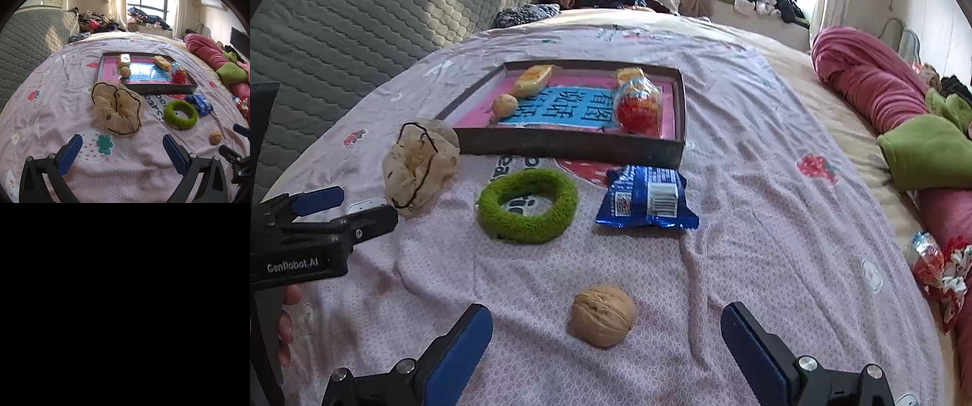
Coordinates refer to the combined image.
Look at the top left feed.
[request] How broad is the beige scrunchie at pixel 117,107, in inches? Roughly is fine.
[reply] 3 in.
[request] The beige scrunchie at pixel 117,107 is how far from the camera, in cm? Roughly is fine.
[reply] 17 cm.
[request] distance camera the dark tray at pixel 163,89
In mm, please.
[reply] 232 mm.
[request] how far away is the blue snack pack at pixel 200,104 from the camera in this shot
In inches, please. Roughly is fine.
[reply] 7 in.
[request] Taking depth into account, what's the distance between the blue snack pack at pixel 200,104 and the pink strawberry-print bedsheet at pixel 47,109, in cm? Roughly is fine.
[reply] 38 cm.
